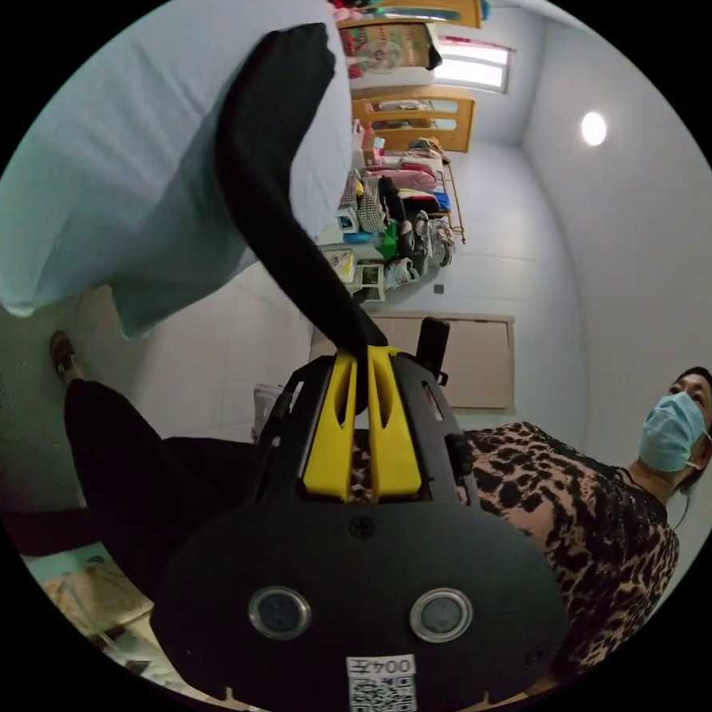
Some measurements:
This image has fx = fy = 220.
Which one is closer to the lens, the surface at (355, 206) or the surface at (163, 363), in this image?
surface at (163, 363)
What distance is the surface at (463, 310) from the camera at (feet)? Digits only.
7.8
Compute the depth of the surface at (492, 319) in camera coordinates. In feet, please. Digits only.
7.5
Looking at this photo, is the surface at (448, 244) or the surface at (221, 313) farther from where the picture was taken?
surface at (448, 244)
What is the distance between the camera and the surface at (432, 192) (feet)? Digits only.
7.2
